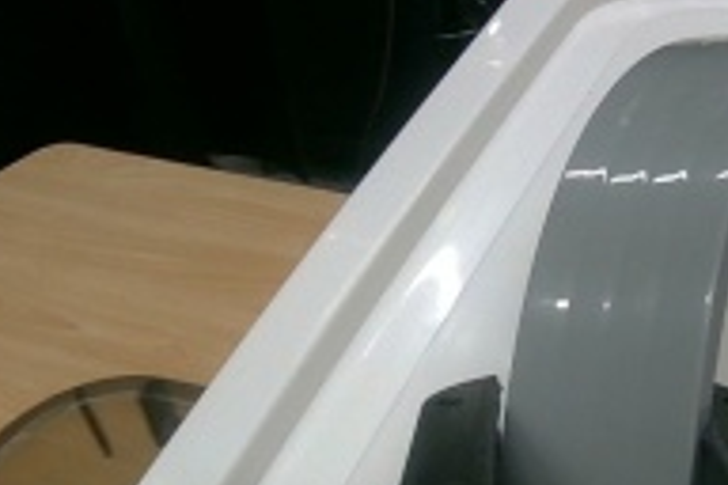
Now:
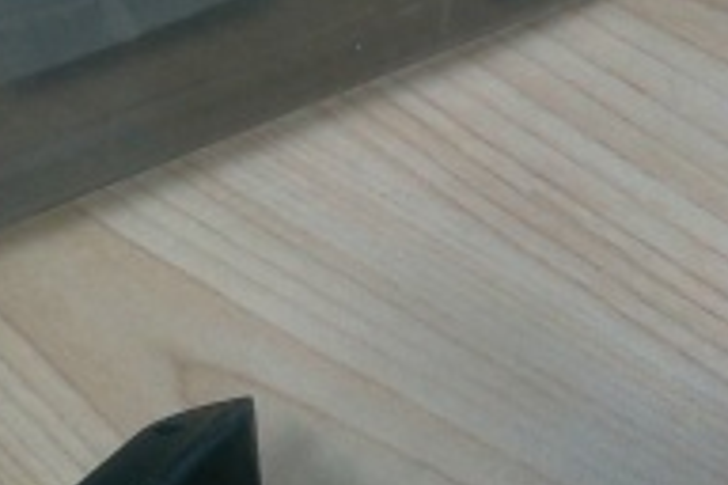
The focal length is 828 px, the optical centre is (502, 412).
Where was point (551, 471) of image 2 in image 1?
out of view
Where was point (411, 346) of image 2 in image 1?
out of view
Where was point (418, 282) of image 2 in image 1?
out of view
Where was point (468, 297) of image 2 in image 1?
out of view
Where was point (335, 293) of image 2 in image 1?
out of view
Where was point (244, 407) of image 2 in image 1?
on the gripper
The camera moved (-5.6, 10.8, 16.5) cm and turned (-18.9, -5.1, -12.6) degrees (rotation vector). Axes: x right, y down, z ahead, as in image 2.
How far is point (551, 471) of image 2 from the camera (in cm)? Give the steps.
Match in image 1: out of view, so can't triangulate
Estimated depth ≈ 10.8 cm
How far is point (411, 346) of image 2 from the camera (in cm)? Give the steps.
Match in image 1: out of view, so can't triangulate
Estimated depth ≈ 11.7 cm
